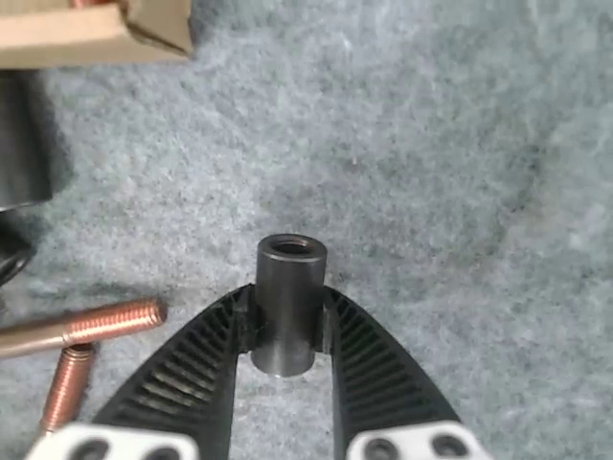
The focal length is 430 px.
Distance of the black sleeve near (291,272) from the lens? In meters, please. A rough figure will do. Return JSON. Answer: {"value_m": 0.11}
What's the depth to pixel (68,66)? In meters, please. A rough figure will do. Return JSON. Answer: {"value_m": 0.12}
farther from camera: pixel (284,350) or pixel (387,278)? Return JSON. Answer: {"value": "pixel (387,278)"}
